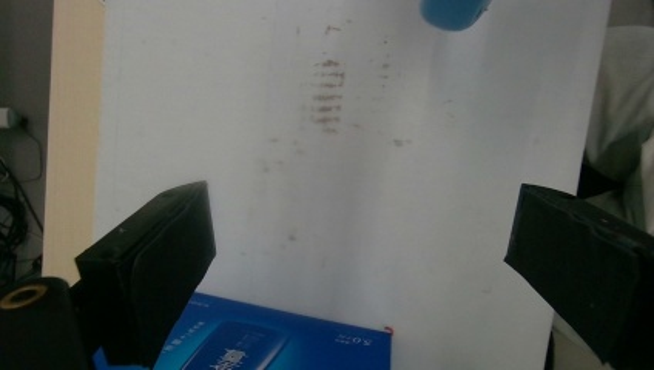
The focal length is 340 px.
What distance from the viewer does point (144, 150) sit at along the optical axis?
37.5 centimetres

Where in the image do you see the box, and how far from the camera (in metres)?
[262, 343], 0.294 metres

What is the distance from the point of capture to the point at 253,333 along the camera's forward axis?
304 mm

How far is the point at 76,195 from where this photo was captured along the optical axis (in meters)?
0.418

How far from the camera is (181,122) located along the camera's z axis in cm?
36.5

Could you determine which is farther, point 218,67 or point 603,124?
point 603,124

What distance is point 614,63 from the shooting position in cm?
39.4

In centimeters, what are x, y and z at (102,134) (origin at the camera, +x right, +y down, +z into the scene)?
(-26.0, -5.8, 38.4)

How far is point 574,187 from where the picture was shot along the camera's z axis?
29.8 cm

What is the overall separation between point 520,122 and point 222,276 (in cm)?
33.6

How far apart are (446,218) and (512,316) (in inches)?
4.38

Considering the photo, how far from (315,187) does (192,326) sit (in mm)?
173

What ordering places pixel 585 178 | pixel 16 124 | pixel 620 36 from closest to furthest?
pixel 620 36
pixel 585 178
pixel 16 124

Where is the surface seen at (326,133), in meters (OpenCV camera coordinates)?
(-0.001, -0.052, 0.336)

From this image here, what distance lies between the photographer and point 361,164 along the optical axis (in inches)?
13.03

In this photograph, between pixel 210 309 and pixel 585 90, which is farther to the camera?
pixel 210 309

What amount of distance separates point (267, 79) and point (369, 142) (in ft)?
0.405

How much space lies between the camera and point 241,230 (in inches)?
14.11
